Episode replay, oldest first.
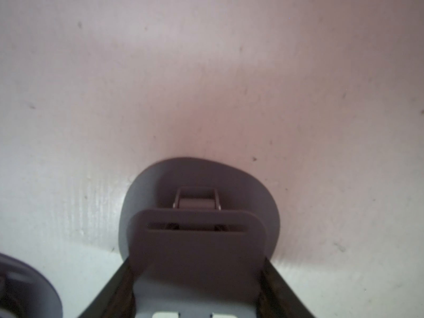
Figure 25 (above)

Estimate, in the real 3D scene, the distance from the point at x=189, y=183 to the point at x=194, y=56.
5.3 cm.
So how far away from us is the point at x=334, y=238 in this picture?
10.3 cm.
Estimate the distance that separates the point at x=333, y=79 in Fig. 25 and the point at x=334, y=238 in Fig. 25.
7.7 cm.
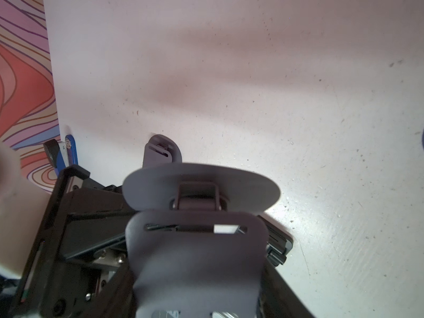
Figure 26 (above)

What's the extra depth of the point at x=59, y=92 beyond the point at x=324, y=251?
18.7 cm.
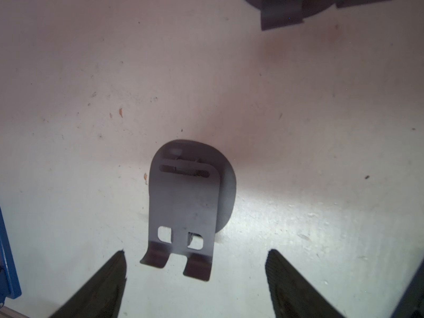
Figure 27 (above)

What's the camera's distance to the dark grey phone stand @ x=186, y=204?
14.6 cm.
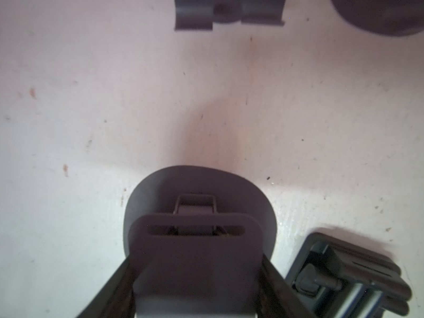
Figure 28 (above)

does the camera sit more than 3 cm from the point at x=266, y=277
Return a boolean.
True
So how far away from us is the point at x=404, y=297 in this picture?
13.5 cm.
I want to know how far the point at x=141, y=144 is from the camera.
14.5 cm.
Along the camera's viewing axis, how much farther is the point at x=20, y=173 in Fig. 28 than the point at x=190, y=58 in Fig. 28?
2.5 cm.
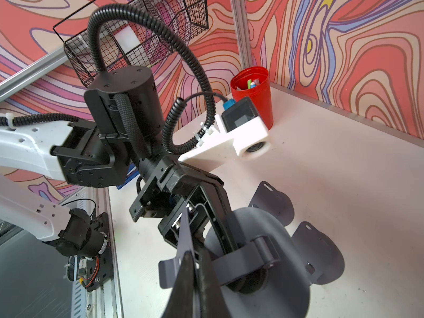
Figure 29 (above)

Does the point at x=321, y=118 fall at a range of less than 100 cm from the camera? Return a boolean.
True
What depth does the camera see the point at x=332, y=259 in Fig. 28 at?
14.0 cm.
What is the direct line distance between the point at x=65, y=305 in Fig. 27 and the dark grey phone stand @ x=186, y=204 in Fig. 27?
9.2 cm.
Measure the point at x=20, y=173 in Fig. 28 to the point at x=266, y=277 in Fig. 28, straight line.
22.2 cm.
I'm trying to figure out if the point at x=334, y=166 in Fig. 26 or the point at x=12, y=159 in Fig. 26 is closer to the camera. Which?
The point at x=12, y=159 in Fig. 26.
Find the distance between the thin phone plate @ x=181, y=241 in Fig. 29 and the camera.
11.2 cm.
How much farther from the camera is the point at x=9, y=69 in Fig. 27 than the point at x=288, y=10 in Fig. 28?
7.2 cm.
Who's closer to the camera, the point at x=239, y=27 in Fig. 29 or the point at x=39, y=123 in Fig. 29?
The point at x=39, y=123 in Fig. 29.
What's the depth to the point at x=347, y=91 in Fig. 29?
51.7 cm.
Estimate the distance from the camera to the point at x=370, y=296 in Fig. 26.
23.4 cm.
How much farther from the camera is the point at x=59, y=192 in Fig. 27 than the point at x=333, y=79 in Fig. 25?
12.5 cm.
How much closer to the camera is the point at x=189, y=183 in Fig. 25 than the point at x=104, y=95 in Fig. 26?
27.1 cm.
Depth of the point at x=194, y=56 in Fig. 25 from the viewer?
7.5 cm.
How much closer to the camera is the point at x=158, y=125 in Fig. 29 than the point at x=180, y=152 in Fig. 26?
9.5 cm.
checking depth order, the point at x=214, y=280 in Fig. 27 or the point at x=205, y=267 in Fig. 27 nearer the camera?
The point at x=205, y=267 in Fig. 27.
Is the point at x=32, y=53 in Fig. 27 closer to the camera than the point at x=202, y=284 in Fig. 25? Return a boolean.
False
